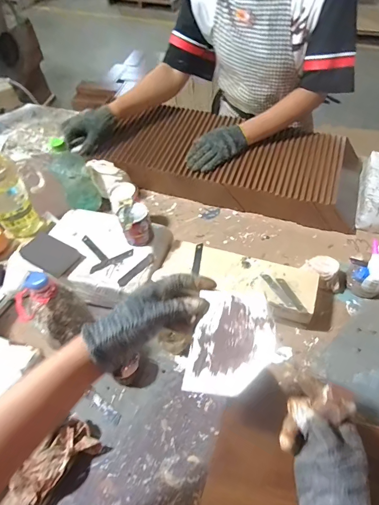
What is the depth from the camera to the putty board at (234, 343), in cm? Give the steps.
Edge pixels: (228, 291), (228, 397)
Physical span parallel to the image plane ≈ 12.1 cm
Apparent span = 397 - 291 = 106 px
Focal length ≈ 330 px
Distance from the camera = focal length * physical span / apparent span = 330 * 12.1 / 106 = 37.7 cm
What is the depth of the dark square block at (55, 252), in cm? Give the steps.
Edge pixels: (27, 243), (74, 268)
Physical span parallel to the image plane ≈ 11.2 cm
Apparent span = sqrt((74 - 27)^2 + (268 - 243)^2) = 53 px
Distance from the camera = focal length * physical span / apparent span = 330 * 11.2 / 53 = 69.7 cm
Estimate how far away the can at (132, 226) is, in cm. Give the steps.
Edge pixels: (129, 204), (144, 246)
Physical span parallel to the image plane ≈ 9.6 cm
Apparent span = sqrt((144 - 129)^2 + (246 - 204)^2) = 45 px
Distance from the camera = focal length * physical span / apparent span = 330 * 9.6 / 45 = 70.4 cm
